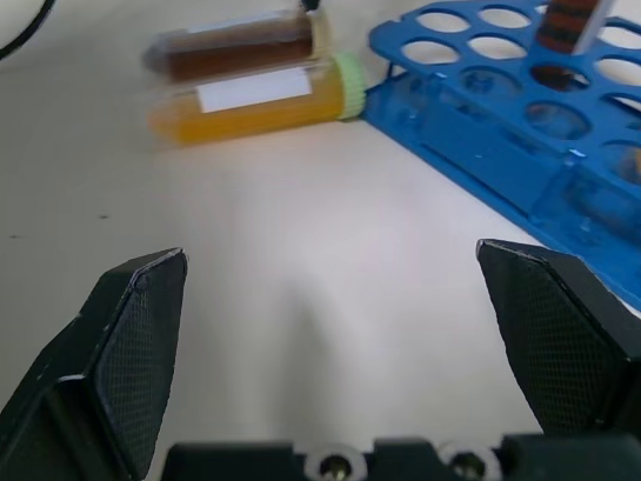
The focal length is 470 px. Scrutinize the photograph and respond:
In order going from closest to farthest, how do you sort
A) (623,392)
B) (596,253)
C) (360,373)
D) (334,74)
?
(623,392)
(360,373)
(596,253)
(334,74)

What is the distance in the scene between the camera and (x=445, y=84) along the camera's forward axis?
8.28 inches

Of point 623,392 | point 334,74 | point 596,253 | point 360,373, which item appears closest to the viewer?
point 623,392

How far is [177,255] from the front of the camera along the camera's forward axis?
0.096 m

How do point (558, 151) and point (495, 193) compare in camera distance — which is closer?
point (558, 151)

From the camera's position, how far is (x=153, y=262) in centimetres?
8.3

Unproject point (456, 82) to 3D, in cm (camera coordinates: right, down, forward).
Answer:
(6.0, -7.0, 21.1)

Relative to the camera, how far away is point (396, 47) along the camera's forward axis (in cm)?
22.7

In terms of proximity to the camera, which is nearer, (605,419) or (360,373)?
(605,419)

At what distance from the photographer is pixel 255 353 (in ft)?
0.537

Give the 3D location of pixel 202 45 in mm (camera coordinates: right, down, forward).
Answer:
(-65, -108, 256)

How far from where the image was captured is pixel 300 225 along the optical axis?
204mm

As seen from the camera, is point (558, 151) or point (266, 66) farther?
point (266, 66)

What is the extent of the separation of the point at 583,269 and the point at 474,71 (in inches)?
6.62

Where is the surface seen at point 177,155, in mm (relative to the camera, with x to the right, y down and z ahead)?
(-70, -41, 225)

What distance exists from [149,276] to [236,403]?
0.283 ft

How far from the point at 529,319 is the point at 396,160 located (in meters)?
0.165

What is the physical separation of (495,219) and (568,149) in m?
0.044

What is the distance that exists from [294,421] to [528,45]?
8.36 inches

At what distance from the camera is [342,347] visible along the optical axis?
0.168 metres

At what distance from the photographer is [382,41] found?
0.229 metres

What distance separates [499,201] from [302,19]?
154 millimetres

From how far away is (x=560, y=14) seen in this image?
228 mm
